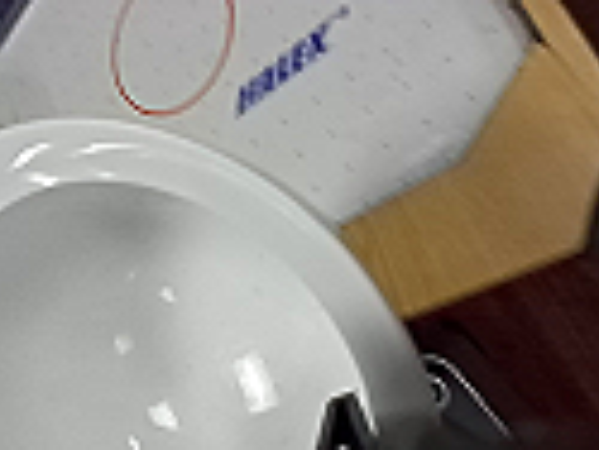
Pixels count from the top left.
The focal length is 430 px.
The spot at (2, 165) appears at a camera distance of 14.8 centimetres.
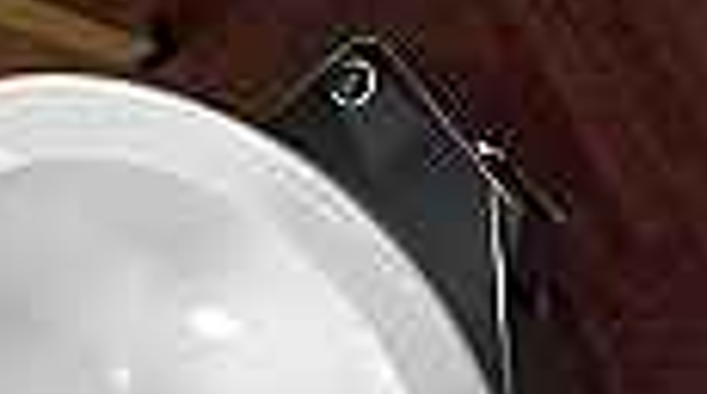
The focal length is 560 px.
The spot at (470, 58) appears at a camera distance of 84.9 centimetres.
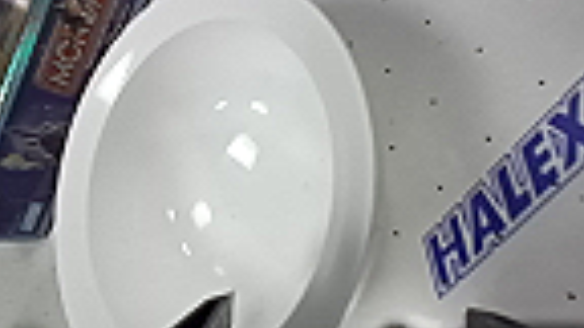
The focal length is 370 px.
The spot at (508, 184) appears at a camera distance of 13.0 centimetres.
